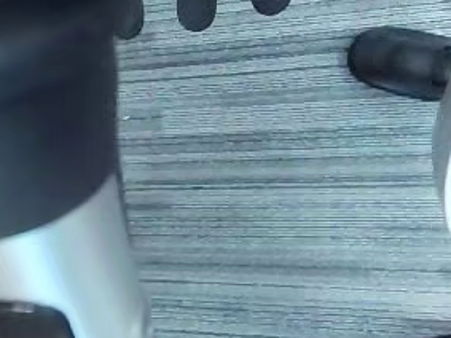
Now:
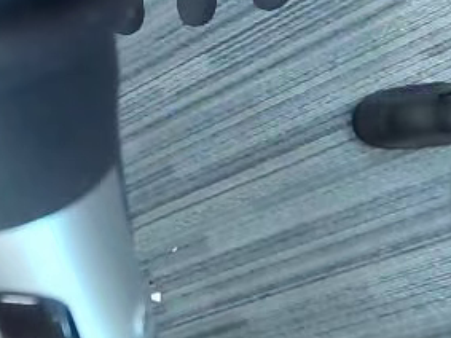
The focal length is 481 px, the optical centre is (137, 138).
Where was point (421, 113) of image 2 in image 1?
[419, 61]
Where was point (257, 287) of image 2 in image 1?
[193, 178]
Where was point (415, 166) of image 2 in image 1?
[388, 110]
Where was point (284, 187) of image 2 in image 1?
[258, 90]
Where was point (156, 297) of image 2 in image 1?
hidden
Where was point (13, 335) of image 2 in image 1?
on the gripper
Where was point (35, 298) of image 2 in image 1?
on the gripper
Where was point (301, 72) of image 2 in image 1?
out of view
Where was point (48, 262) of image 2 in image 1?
on the gripper
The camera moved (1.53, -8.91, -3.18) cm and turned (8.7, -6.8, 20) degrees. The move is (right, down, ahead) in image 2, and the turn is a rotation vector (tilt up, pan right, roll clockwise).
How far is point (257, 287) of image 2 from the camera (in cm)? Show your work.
Match in image 1: (193, 178)
Lens distortion: small
Corrected for the turn = (193, 178) rotated by (-8.7, 6.8, -20) degrees = (277, 220)
Parallax in y = 220 - 287 = -67 px
Pixels from centre = 220 - 138 = 82 px
Depth = (focal length * move down - pixels from centre * move ahead) / parallax = (481 * (-8.91) - 82 * (-3.18)) / (-67) = (-4285.71 - (-260.76)) / (-67) = -4024.95 / (-67) = 60.1 cm
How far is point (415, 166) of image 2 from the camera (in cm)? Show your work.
Match in image 1: (388, 110)
Lens distortion: small
Corrected for the turn = (388, 110) rotated by (-8.7, 6.8, -20) degrees = (447, 83)
Parallax in y = 83 - 166 = -83 px
Pixels from centre = 83 - 138 = -55 px
Depth = (focal length * move down - pixels from centre * move ahead) / parallax = (481 * (-8.91) - (-55) * (-3.18)) / (-83) = (-4285.71 - 174.9) / (-83) = -4460.61 / (-83) = 53.7 cm
